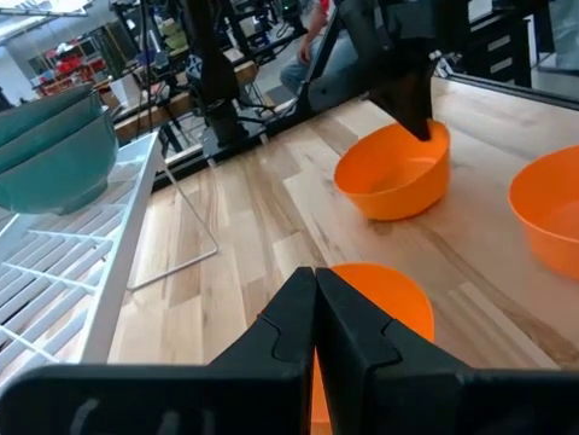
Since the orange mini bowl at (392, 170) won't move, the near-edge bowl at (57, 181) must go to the right in the image to meet it.
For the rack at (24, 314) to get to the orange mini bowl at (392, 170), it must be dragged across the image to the right.
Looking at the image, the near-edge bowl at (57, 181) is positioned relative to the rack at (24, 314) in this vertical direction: up.
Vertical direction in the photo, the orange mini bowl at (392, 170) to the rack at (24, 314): down.
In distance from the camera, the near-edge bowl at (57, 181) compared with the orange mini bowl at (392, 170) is closer.
